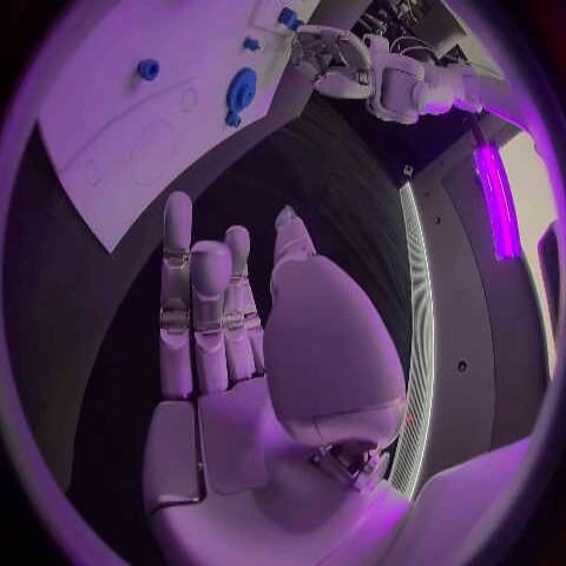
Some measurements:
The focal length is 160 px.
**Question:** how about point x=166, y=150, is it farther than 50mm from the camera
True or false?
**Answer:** True.

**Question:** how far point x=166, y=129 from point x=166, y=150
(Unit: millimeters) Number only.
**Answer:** 24

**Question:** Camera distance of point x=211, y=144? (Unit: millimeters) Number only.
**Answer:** 207

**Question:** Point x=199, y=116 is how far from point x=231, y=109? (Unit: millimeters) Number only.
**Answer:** 59

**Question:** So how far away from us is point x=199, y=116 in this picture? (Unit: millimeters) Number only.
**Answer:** 145

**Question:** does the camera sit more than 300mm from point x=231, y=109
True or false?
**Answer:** False.

